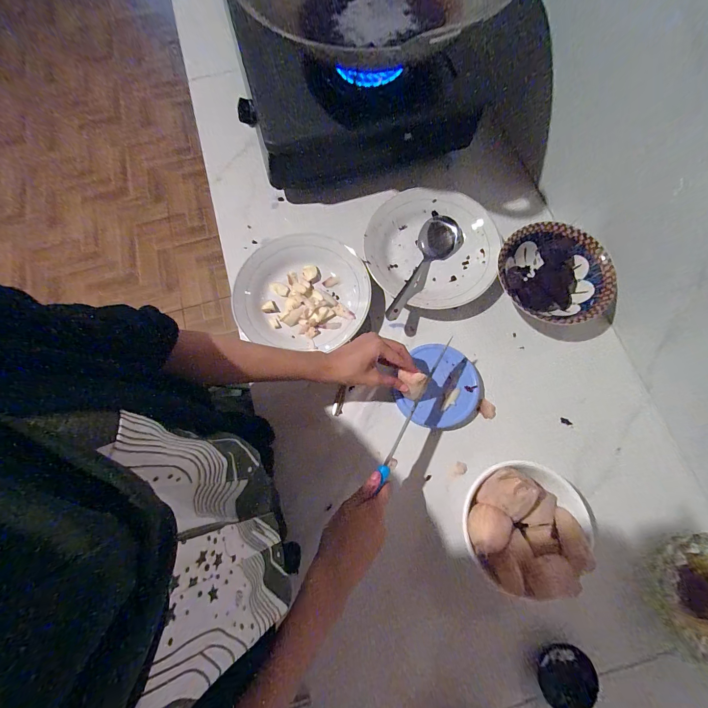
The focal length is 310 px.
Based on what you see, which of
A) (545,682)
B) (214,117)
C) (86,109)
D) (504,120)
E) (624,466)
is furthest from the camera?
(86,109)

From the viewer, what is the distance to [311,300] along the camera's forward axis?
0.508m

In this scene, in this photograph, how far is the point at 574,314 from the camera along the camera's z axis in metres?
0.467

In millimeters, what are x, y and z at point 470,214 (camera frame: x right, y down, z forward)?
(201, -238, 529)

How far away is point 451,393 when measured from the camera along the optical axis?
455 millimetres

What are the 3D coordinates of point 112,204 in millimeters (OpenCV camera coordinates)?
(-1057, -656, 1351)

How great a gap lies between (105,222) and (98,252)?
5.49 inches

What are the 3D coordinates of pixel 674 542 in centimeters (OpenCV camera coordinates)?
(41.6, 24.4, 40.0)

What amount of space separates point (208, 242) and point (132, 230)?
0.359 metres

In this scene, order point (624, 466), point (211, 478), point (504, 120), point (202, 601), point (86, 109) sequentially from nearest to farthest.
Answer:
point (202, 601) → point (211, 478) → point (624, 466) → point (504, 120) → point (86, 109)

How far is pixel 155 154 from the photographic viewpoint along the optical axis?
51.92 inches

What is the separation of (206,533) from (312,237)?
433mm

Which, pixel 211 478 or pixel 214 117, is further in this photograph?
pixel 214 117

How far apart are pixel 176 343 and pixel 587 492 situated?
0.562 metres

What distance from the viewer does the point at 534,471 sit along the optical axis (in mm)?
398

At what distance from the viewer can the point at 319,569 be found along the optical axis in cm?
39.5

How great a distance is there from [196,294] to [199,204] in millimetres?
373

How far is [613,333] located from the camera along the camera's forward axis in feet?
1.594

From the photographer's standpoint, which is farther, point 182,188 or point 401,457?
point 182,188

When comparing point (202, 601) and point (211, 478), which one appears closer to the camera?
point (202, 601)

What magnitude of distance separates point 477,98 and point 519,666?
801 mm

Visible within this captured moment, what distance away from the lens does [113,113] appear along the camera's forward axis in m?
1.286

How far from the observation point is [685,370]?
437 mm
